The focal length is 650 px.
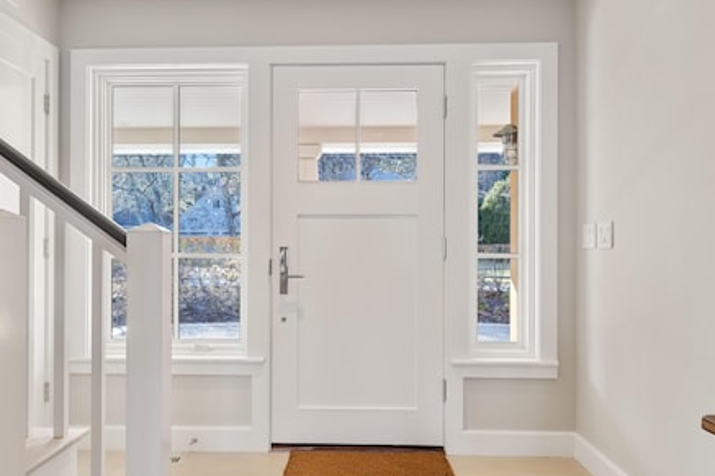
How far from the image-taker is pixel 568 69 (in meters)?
3.33

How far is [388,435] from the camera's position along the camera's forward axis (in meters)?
3.35

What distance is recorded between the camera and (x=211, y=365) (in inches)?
130

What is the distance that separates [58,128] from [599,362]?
289cm

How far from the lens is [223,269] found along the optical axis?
3.44 m

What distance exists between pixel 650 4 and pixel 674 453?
1.64m

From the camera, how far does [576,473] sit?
3065mm

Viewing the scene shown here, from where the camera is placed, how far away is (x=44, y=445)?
2223 millimetres

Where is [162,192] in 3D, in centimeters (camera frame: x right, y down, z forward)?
(-104, -24, 343)

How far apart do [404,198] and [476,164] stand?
0.41 metres

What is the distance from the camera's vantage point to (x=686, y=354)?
2225 millimetres

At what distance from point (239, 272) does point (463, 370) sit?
4.14ft

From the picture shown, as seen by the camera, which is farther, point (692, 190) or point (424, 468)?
point (424, 468)

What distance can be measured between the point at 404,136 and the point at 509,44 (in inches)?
27.0

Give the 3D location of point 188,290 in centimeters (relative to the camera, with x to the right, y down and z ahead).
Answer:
(-90, 28, 344)

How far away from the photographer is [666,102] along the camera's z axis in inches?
93.0

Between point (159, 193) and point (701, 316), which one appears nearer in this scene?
point (701, 316)

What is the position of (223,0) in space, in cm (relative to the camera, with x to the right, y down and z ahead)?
(-69, -122, 333)

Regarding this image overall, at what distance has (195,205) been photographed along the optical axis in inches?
135

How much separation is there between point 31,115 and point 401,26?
1.86 meters

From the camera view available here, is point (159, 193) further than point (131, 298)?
Yes
